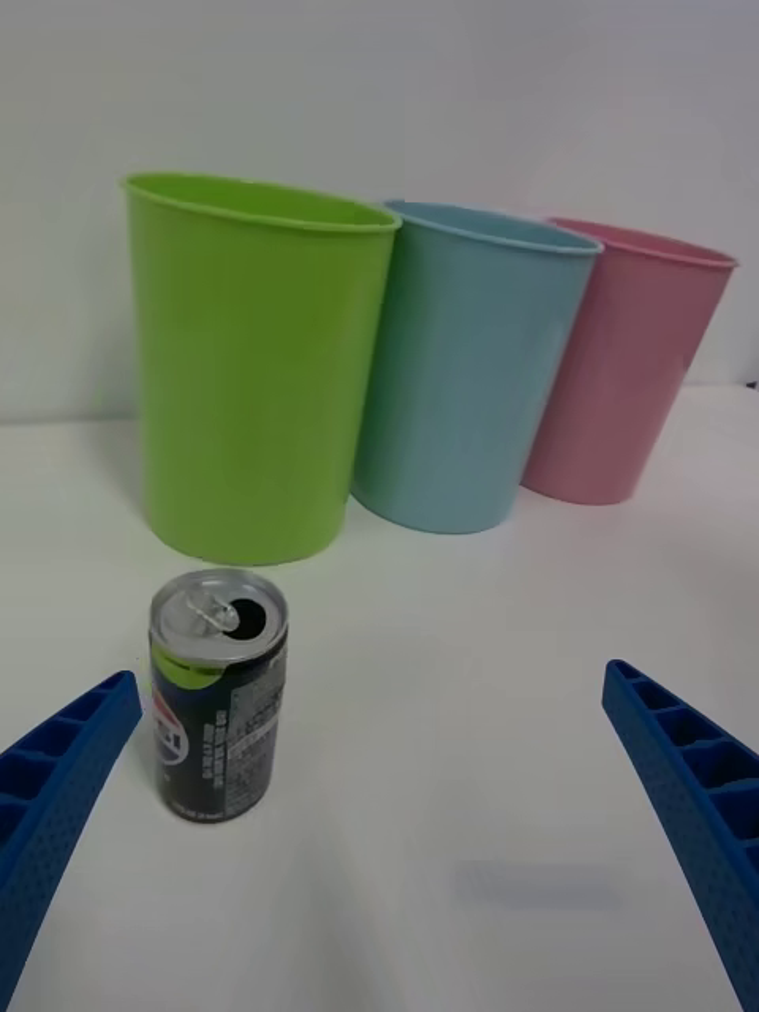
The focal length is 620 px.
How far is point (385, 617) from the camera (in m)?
0.398
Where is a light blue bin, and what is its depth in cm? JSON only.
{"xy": [465, 380], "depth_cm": 42.1}
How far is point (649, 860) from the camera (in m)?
0.280
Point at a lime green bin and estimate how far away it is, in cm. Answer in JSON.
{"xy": [255, 366], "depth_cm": 34.3}
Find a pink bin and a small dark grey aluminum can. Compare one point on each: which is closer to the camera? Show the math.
Pink bin: pixel (625, 372), depth ≈ 50.6 cm
Small dark grey aluminum can: pixel (219, 696), depth ≈ 22.6 cm
Comparison: 22.6 < 50.6
Closer: small dark grey aluminum can
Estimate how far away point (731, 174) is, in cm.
74.4
